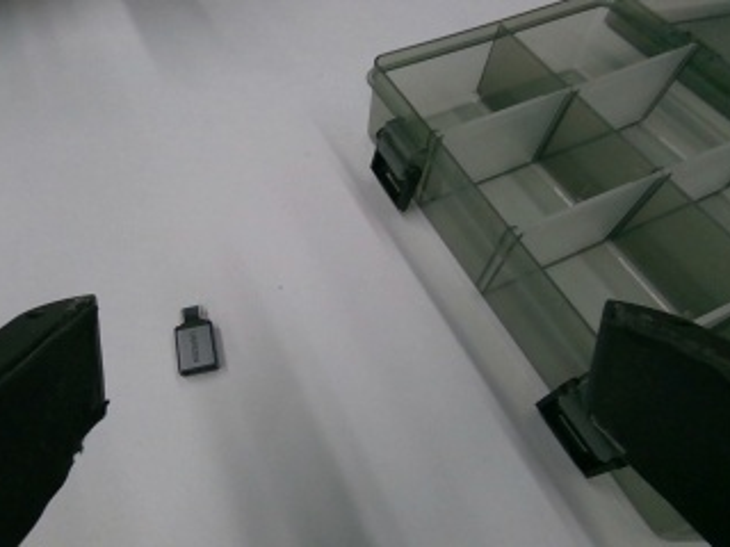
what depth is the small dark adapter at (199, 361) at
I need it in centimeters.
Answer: 18.0
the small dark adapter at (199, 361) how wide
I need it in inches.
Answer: 0.5
